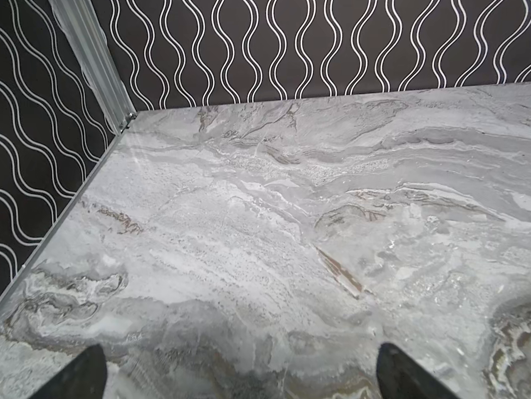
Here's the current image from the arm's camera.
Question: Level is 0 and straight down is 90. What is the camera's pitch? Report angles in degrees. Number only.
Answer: 43

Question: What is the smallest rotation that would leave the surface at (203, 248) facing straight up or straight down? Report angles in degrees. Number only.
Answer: 0

